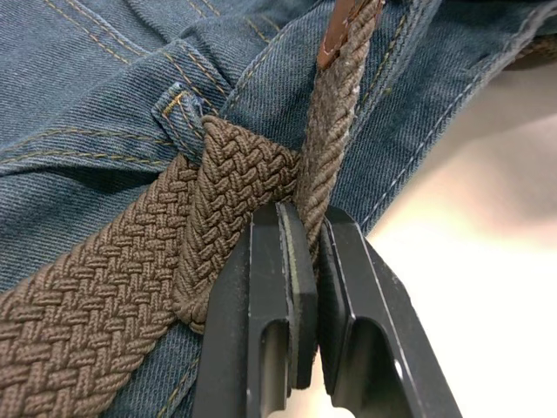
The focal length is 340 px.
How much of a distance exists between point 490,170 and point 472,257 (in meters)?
0.04

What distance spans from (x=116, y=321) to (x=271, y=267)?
0.04 metres

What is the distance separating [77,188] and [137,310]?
0.128ft

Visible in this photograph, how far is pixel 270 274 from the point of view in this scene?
62 mm

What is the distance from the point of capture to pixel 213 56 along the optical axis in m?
0.11

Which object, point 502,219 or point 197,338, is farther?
point 502,219

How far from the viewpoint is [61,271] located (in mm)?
78

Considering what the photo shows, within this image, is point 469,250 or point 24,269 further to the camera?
point 469,250

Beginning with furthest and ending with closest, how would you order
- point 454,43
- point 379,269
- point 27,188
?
point 454,43
point 27,188
point 379,269

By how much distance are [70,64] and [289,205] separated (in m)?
0.10

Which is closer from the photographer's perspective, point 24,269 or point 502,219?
point 24,269

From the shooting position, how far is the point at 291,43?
10.2 centimetres

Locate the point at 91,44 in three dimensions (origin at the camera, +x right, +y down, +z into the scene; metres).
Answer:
(-0.070, -0.061, 0.127)

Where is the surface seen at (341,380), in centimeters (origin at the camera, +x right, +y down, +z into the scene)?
(1.2, 3.3, 6.4)

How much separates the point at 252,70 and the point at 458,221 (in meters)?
0.09

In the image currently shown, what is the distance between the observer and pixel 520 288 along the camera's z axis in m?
0.12

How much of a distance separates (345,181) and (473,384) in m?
0.08

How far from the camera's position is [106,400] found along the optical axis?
0.237ft

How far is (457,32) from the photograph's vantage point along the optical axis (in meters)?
0.11

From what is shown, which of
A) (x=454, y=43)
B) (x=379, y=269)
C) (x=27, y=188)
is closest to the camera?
(x=379, y=269)

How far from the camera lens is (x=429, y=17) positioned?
0.329 feet

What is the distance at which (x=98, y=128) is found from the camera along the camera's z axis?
0.09 meters

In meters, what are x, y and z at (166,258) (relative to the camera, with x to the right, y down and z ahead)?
(-0.029, 0.013, 0.090)
